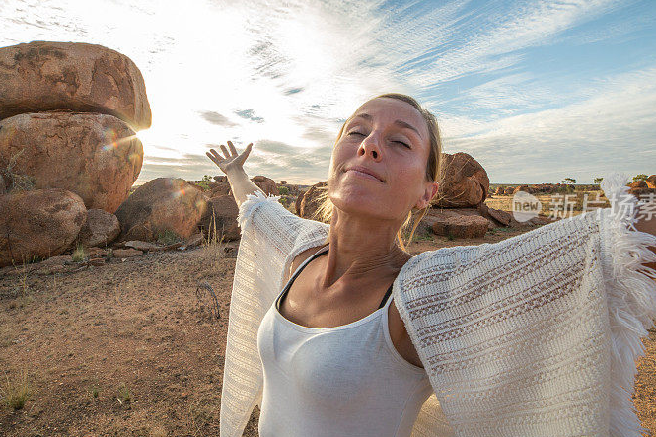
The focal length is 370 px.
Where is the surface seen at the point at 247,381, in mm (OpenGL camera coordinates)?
(-439, -888, -2067)

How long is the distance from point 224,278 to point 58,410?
3816mm

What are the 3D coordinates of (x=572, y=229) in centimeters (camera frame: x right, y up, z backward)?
(56, -2, -84)

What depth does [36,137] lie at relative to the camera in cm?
1027

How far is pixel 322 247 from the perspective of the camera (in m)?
1.83

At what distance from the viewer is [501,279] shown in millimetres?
928

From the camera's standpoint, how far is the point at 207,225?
1182 cm

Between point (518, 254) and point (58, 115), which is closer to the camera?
point (518, 254)

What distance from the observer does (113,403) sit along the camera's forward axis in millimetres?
3236

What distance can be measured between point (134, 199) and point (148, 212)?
1073 millimetres

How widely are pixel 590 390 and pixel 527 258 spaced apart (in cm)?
31

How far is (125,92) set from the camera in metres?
12.3

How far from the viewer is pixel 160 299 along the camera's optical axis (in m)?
5.86

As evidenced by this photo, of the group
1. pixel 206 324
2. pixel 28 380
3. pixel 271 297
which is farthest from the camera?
pixel 206 324

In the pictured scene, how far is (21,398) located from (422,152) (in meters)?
3.81

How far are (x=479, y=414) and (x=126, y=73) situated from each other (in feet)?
47.3

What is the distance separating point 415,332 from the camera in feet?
3.48

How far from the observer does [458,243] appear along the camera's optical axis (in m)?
10.9

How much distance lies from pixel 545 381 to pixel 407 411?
477mm

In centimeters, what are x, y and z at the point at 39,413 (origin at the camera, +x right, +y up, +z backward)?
(-232, -157, -310)

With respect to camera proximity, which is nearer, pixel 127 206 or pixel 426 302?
pixel 426 302

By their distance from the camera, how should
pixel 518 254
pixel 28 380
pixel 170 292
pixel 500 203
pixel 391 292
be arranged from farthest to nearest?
pixel 500 203, pixel 170 292, pixel 28 380, pixel 391 292, pixel 518 254
